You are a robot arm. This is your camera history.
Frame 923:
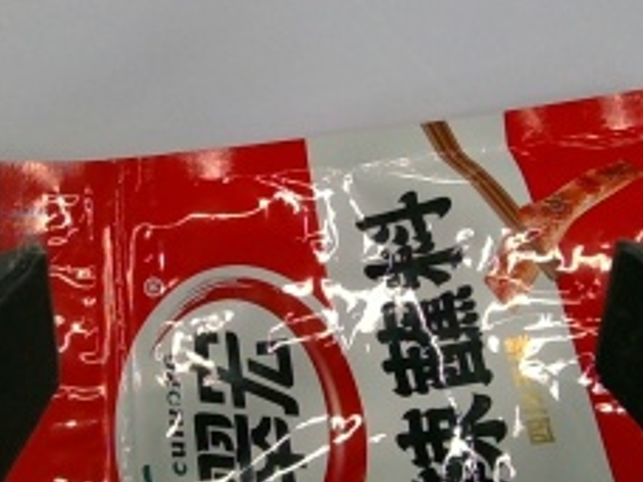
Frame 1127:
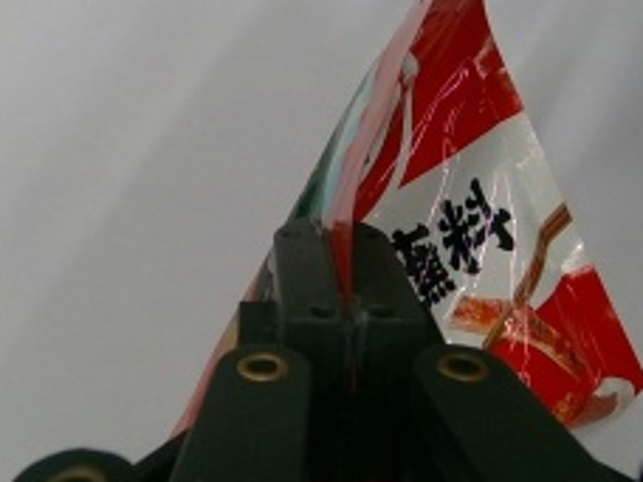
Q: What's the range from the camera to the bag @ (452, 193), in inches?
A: 7.9 inches.
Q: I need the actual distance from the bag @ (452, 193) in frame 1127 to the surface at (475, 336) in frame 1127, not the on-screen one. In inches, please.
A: 1.9 inches.
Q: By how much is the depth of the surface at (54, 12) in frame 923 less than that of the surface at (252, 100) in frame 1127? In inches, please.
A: 3.0 inches.
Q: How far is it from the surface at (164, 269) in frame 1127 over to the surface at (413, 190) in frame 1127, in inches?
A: 4.8 inches.
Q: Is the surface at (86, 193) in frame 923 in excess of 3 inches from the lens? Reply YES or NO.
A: YES.
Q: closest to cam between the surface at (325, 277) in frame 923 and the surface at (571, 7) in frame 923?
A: The surface at (325, 277) in frame 923.
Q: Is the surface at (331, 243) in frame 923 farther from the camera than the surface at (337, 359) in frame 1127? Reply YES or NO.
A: YES.
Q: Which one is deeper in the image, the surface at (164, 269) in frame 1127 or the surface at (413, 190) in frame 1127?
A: The surface at (164, 269) in frame 1127.
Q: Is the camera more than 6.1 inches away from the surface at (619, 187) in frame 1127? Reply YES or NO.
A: YES.
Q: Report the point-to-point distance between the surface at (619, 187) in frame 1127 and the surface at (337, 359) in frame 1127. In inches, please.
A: 8.8 inches.
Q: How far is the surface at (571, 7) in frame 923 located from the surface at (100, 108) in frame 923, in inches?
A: 6.4 inches.
